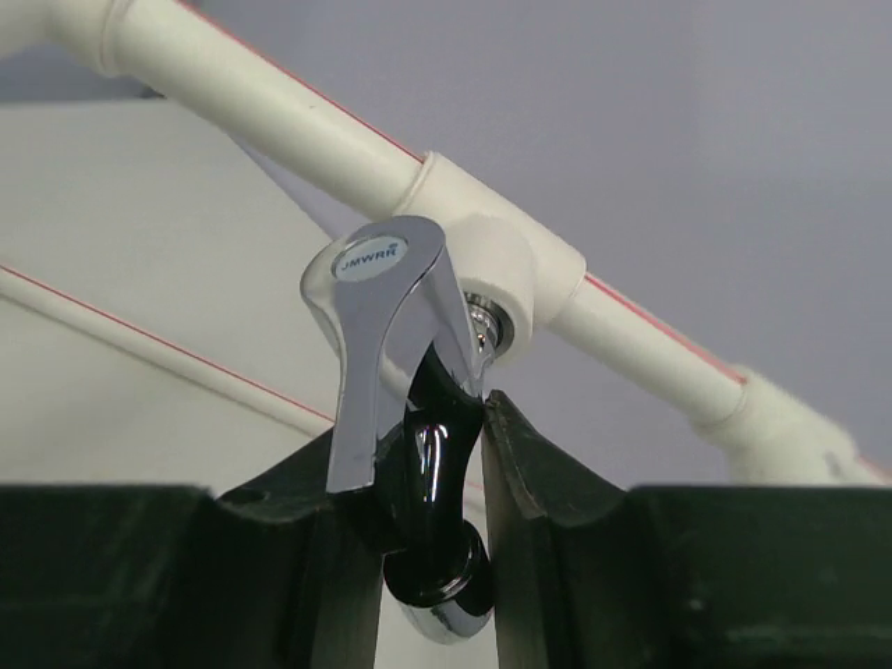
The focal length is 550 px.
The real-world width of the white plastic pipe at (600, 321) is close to 2.3cm.
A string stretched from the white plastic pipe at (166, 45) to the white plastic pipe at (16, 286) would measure 42.1cm.
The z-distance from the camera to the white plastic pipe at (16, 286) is 44.9cm.
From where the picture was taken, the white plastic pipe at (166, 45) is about 14.2cm away.
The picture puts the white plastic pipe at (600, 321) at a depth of 18.5cm.
